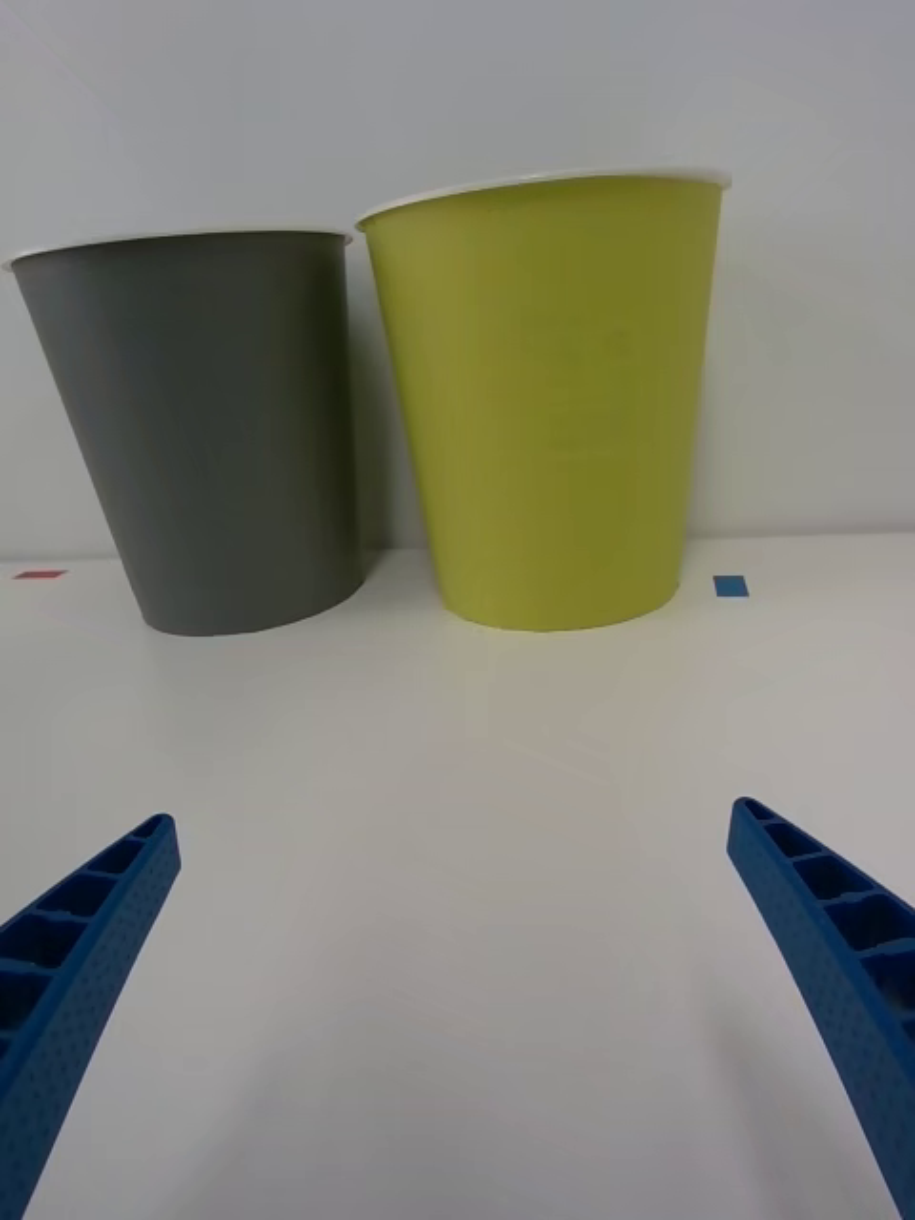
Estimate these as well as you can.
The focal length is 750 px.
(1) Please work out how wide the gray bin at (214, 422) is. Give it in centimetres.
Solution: 16.5 centimetres
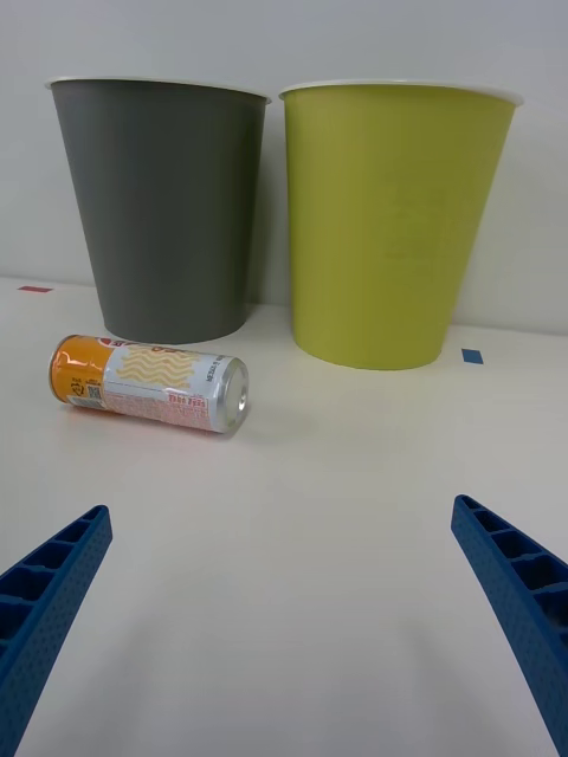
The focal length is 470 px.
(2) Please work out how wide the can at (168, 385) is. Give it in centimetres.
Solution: 5.0 centimetres
